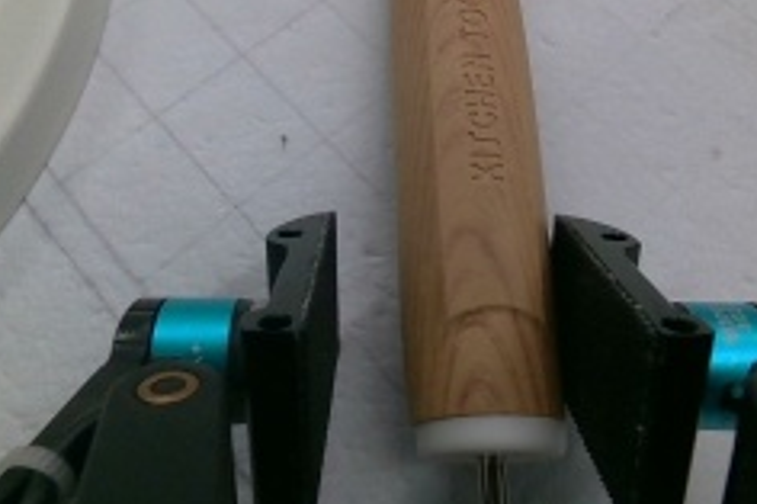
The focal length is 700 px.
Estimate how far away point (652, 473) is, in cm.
7.2
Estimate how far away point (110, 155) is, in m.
0.12
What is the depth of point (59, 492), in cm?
6.3
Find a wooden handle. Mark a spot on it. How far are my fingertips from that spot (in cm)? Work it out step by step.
Where the fingertips would meet: pixel (438, 290), depth ~ 11.4 cm
Wooden handle: pixel (469, 178), depth ~ 10.0 cm
Forward = object depth - fingertip depth = 10.0 - 11.4 = -1.4 cm
Right of the fingertips ~ 0.3 cm
Down from the fingertips ~ -1.7 cm
Total distance = sqrt(forward**2 + right**2 + down**2) = sqrt((-1.4)**2 + 0.3**2 + (-1.7)**2) = 2.2 cm
